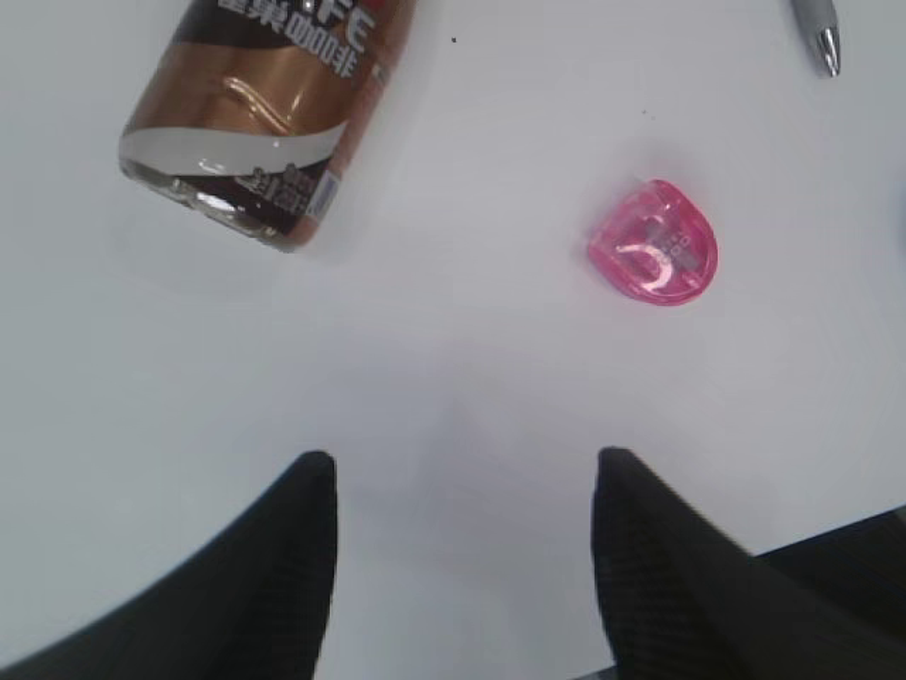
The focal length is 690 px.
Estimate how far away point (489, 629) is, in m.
0.268
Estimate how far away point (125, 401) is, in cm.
24.3
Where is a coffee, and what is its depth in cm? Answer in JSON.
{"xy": [268, 112], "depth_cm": 17.9}
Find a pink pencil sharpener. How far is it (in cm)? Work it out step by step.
Location: (654, 244)
Edges: (614, 206), (701, 293)
Apparent size = √((701 − 614)² + (293 − 206)²) = 123 px
Real size ≈ 4.2 cm
Depth = focal length × real size ÷ apparent size = 690 × 4.2 ÷ 123 = 23.6 cm
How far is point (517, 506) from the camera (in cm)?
26.3
